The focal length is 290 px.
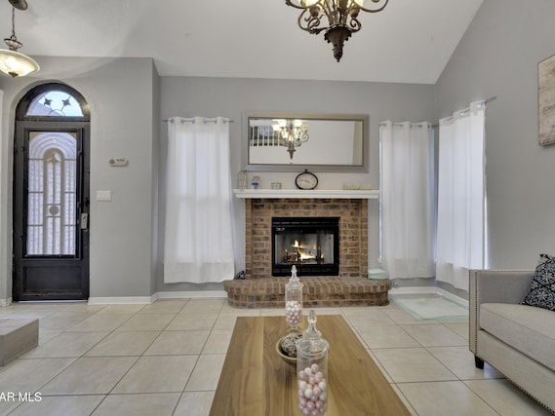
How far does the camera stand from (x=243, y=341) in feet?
5.30

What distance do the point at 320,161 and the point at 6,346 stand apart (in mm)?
3484

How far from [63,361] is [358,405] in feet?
7.35

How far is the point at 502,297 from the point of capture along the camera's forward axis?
1.97 m

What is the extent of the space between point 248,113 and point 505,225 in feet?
10.5

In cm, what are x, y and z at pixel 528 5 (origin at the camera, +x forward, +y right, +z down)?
(256, 228, -185)

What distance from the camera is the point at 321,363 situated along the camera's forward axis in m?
1.02

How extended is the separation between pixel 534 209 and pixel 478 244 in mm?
703

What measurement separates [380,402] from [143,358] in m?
1.87

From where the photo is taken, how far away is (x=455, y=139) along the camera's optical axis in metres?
3.43

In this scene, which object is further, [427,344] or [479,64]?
[479,64]

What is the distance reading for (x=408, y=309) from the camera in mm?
3238

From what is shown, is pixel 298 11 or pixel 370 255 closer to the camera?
pixel 298 11

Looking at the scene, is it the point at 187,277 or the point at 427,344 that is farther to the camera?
the point at 187,277

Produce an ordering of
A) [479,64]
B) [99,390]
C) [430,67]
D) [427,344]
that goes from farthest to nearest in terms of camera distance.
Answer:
1. [430,67]
2. [479,64]
3. [427,344]
4. [99,390]

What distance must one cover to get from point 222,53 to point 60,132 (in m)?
2.26

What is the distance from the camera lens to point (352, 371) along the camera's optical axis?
1.28 meters

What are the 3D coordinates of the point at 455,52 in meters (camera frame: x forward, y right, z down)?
(3.54, 2.22, -1.95)

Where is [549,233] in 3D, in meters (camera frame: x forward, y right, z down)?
(2.35, 2.28, 0.21)

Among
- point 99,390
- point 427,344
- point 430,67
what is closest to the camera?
point 99,390

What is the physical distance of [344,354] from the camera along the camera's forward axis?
1.44 m

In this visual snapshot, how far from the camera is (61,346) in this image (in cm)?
244

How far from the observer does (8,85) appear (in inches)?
142
